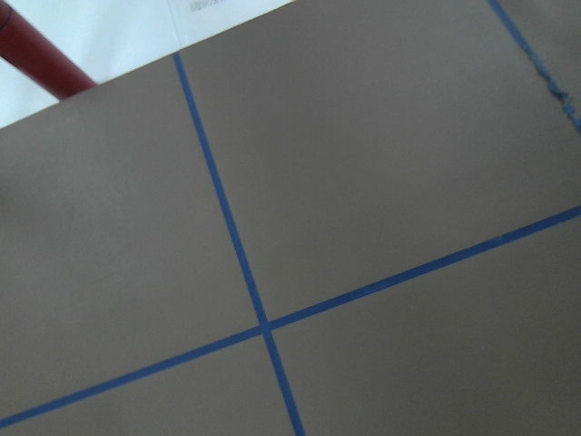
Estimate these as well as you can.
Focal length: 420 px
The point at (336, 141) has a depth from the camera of 52.0 cm.
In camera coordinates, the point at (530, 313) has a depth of 42.3 cm.
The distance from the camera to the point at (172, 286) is 49.7 cm.
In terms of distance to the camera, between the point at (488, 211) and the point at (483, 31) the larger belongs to the point at (483, 31).
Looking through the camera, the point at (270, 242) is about 49.3 cm away.
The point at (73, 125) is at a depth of 59.4 cm.
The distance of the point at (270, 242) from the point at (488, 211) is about 24.4 cm.
